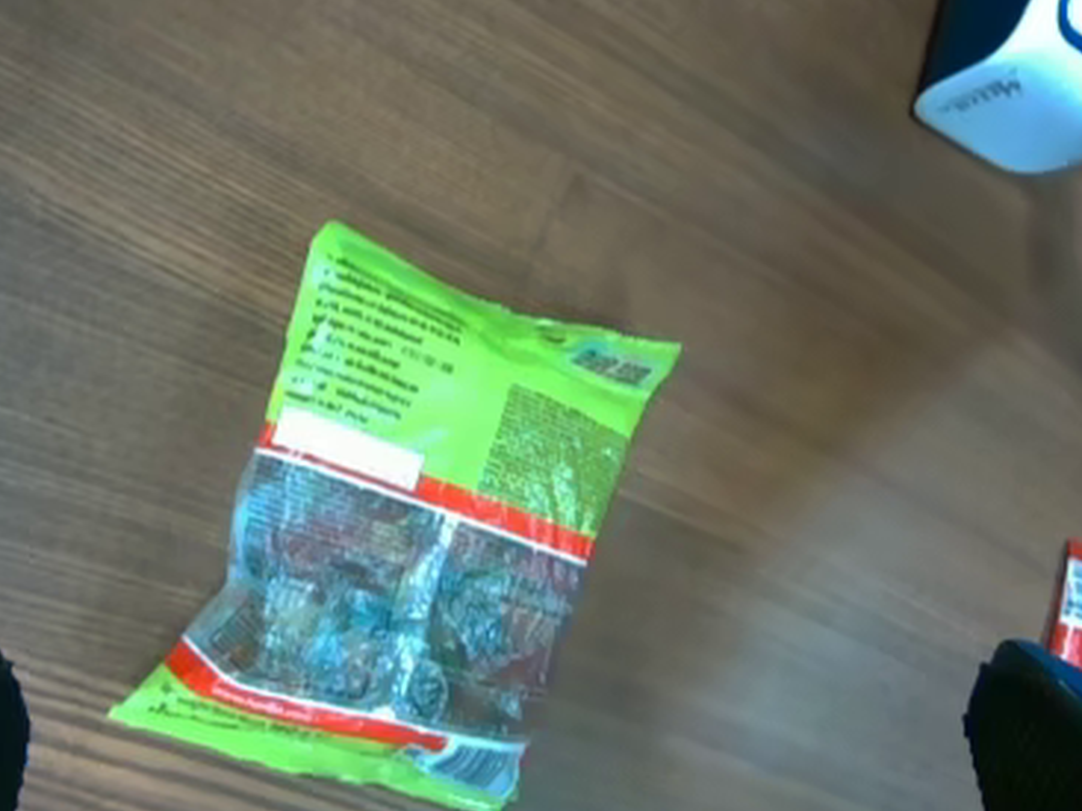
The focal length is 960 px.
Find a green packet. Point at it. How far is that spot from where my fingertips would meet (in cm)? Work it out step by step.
Where the fingertips would meet: pixel (493, 695), depth ≈ 9.5 cm
Green packet: pixel (355, 673), depth ≈ 28.9 cm
Forward = object depth - fingertip depth = 28.9 - 9.5 = 19.4 cm
Right of the fingertips ≈ -4.4 cm
Down from the fingertips ≈ 6.2 cm
Straight-line distance = √(forward² + right² + down²) = √(19.4² + (-4.4)² + 6.2²) = 20.8 cm
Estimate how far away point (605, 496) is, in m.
0.341
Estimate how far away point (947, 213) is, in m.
0.440
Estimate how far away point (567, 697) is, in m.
0.355
